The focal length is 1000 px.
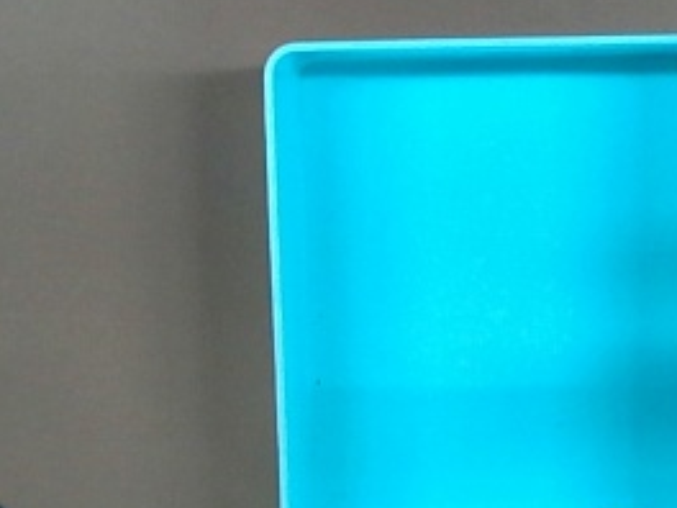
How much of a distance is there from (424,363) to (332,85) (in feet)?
0.54

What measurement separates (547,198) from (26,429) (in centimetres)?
32.8

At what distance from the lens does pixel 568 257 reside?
558 millimetres

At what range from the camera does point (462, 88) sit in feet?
1.77

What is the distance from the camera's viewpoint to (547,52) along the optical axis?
20.50 inches

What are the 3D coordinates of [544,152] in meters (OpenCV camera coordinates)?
(0.115, -0.057, 0.546)

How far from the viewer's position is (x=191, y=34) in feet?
1.77

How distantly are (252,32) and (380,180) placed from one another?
0.11m

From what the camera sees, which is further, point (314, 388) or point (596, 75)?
point (314, 388)

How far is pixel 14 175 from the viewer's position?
0.56 m

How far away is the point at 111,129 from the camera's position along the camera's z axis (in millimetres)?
553

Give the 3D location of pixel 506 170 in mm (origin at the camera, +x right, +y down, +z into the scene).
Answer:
(94, -47, 549)

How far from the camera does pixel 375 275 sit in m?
0.56

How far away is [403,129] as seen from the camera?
1.788 ft

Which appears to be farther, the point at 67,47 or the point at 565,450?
the point at 565,450

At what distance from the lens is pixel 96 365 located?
1.909 ft

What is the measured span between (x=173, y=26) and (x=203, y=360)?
190mm

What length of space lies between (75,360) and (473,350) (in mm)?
228

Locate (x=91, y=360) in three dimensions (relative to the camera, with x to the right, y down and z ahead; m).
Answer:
(-0.141, 0.060, 0.581)

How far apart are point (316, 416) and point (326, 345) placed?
4.3cm
